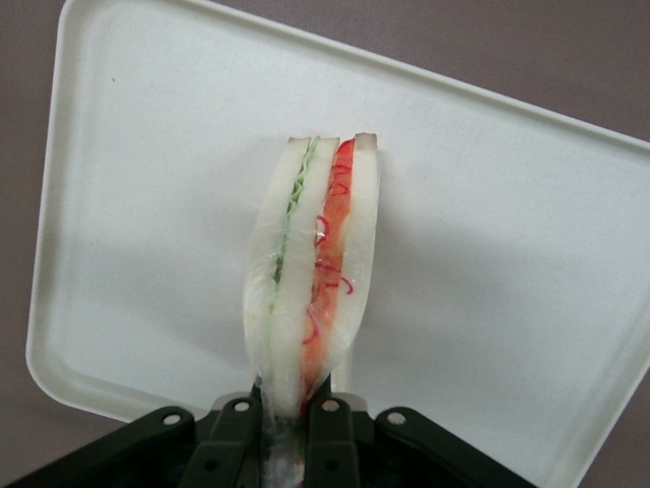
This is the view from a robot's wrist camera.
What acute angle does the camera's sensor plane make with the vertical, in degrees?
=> Approx. 76°
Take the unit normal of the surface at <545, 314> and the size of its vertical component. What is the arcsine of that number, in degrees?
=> Approx. 90°
